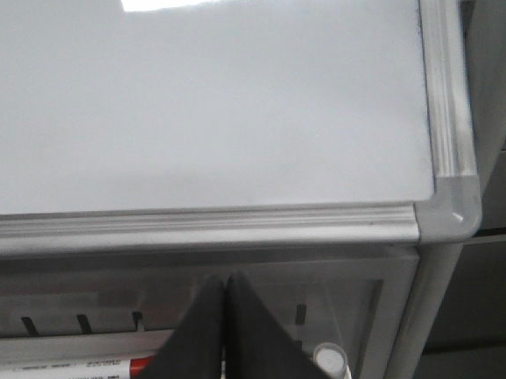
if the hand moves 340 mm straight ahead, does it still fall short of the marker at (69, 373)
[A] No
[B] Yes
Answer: [A] No
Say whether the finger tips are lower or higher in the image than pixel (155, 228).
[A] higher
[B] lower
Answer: [B] lower
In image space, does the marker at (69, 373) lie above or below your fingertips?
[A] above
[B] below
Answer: [B] below
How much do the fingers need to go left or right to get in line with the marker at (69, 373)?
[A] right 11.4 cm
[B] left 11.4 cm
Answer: [B] left 11.4 cm
